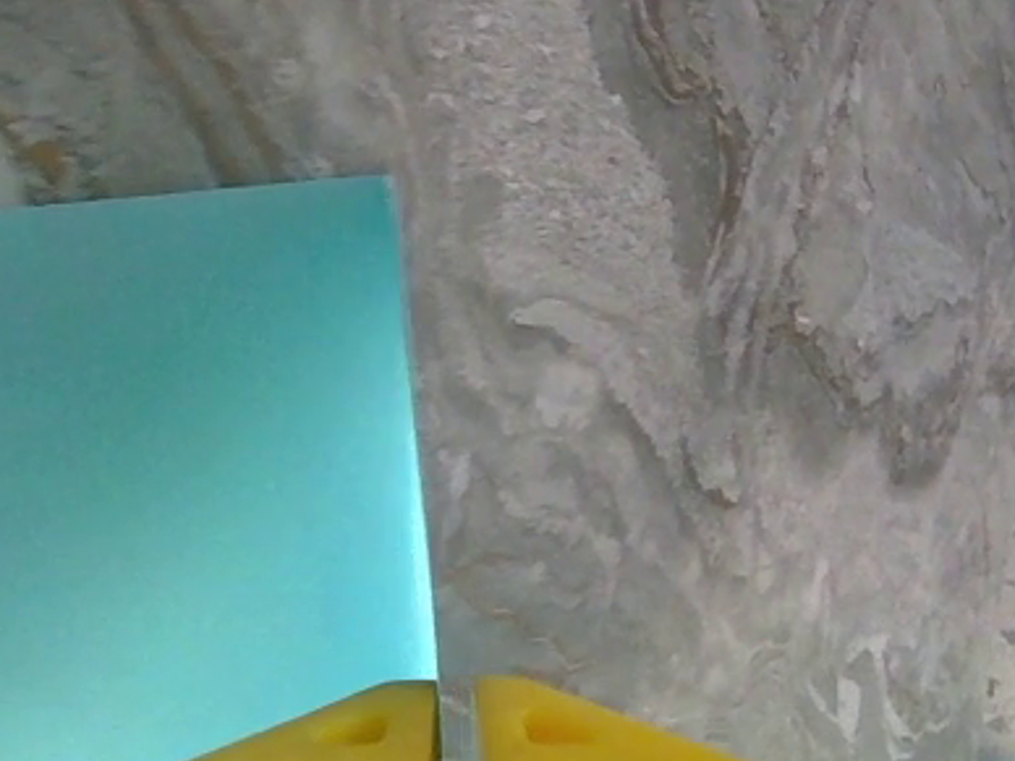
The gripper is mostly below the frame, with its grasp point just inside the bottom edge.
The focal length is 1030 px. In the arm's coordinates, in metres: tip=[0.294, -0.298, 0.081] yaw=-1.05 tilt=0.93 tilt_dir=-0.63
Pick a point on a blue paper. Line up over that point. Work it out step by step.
Blue paper: pixel (92, 448)
Where the gripper would land: (89, 589)
Error right in the image ≈ 0.001 m
Error up in the image ≈ 0.018 m
Image right, in the arm's axes = (cos(yaw), sin(yaw)) = (cos(-1.05), sin(-1.05)) = (0.498, -0.867)
Image up, in the arm's axes = (-sin(yaw), cos(yaw)) = (0.867, 0.498)
Move = error right × image right + error up × image up = 0.001 × (0.498, -0.867) + 0.018 × (0.867, 0.498) = (0.016, 0.008) m
Goal = tip + move = (0.294, -0.298) + (0.016, 0.008) = (0.310, -0.290) m
Length of the move = √(0.016² + 0.008²) = 0.018 m
Lined up before moving (within 0.02 m)? 0.018 < 0.02, so yes
